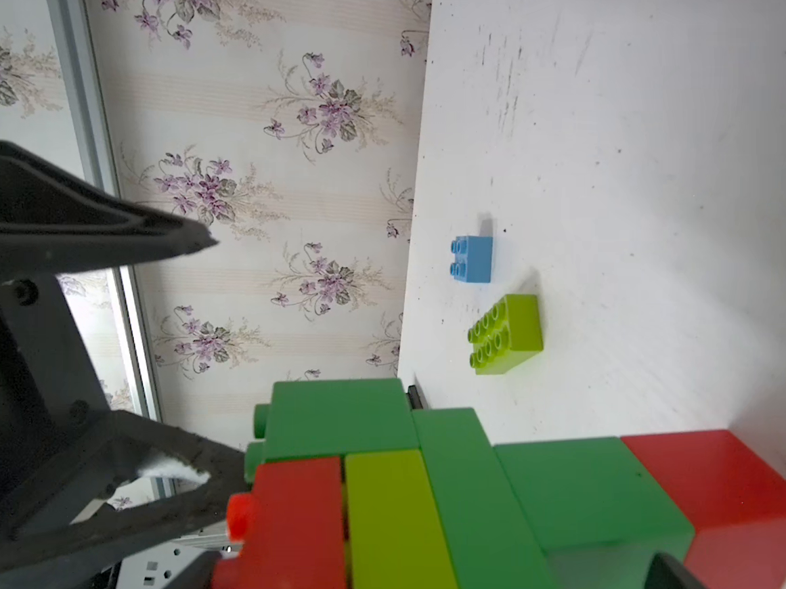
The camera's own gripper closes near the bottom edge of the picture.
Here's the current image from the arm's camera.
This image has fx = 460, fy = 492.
the lime brick horizontal side vs hand = right
measured fingertip distance to the yellow-green block = 1.7 cm
the lime brick along-axis offset from the jaw tips = 15.8 cm
